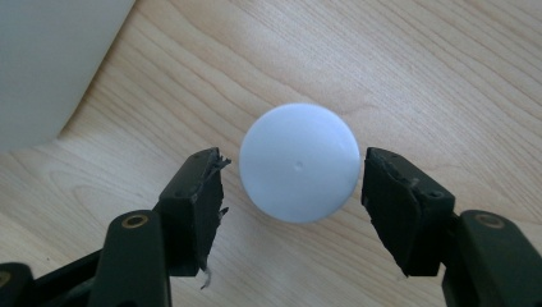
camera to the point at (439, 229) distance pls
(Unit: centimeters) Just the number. 7
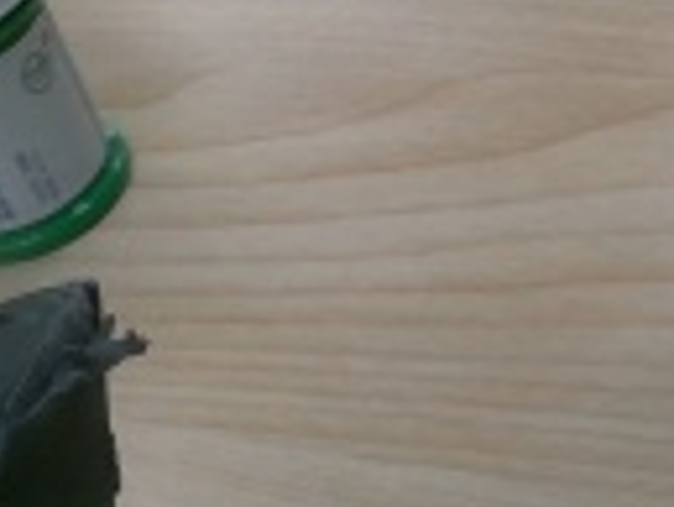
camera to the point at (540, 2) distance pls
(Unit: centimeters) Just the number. 22
